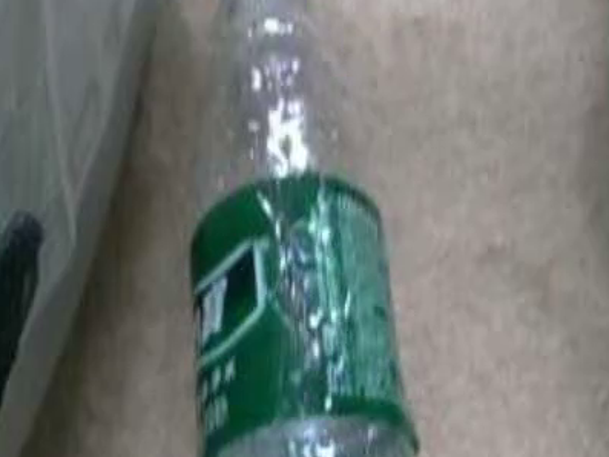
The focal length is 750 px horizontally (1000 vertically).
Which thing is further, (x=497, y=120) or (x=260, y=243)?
(x=497, y=120)

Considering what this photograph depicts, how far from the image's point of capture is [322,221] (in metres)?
0.225

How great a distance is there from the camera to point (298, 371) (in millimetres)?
209

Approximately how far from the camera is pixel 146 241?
11.20 inches

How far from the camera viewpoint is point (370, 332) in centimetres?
21.9

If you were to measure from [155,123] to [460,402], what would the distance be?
14.5cm

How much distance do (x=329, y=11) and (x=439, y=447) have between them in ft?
0.492

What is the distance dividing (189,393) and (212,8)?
13.0cm

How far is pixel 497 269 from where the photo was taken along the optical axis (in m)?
0.287

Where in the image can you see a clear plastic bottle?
(304, 333)

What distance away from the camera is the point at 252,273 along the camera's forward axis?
0.726 ft

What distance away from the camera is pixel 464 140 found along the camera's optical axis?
30.7cm

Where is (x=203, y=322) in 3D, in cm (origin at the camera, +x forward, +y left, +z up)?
(22.9, 3.1, -2.2)

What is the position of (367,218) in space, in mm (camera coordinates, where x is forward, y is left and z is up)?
(235, -20, 2)

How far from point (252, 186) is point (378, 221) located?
4.2cm

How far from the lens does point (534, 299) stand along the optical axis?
283 mm

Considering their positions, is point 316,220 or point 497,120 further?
point 497,120
